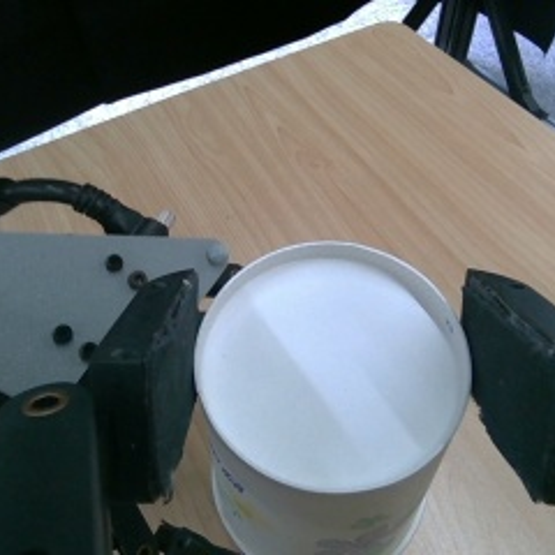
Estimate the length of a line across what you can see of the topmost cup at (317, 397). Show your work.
Physical size ≈ 4.6 cm
Opposite edges: (200, 397), (468, 397)
Apparent size = 468 − 200 = 268 px
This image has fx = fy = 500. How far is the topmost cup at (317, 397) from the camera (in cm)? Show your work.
Depth = focal length × physical size / apparent size = 500 × 4.6 / 268 = 8.6 cm
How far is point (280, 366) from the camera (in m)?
0.090
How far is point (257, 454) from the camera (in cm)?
8.0
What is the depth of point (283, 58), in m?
0.533
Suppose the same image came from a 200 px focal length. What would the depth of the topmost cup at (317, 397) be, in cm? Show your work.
Depth = focal length × physical size / apparent size = 200 × 4.6 / 268 = 3.4 cm
